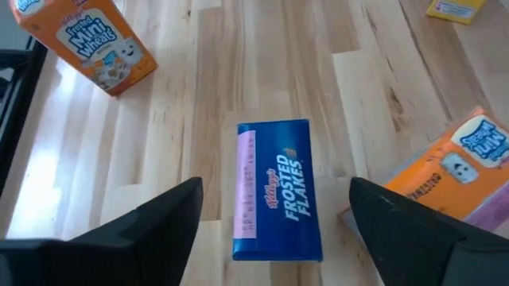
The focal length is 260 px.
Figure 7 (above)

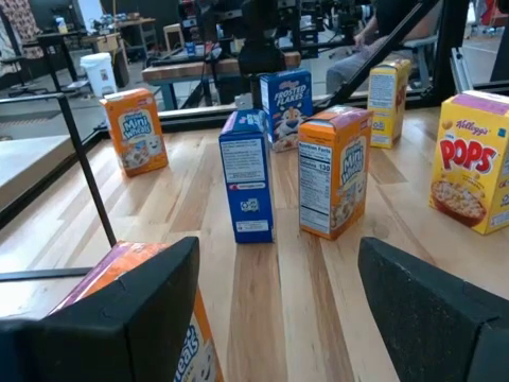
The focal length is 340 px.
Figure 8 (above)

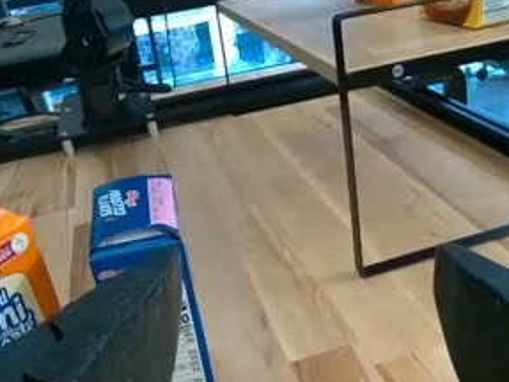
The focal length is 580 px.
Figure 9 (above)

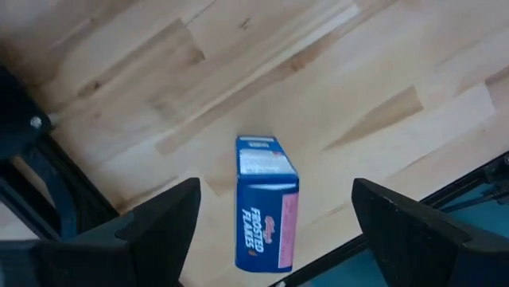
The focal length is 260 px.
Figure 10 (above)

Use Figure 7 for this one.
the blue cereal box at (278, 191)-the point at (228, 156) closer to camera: The blue cereal box at (278, 191).
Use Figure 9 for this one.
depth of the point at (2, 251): 272 millimetres.
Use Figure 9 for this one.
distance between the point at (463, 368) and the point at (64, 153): 692 millimetres.
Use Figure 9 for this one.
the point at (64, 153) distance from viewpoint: 726 millimetres.
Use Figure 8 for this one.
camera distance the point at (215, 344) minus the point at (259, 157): -56 millimetres.
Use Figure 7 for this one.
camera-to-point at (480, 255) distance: 51 millimetres.
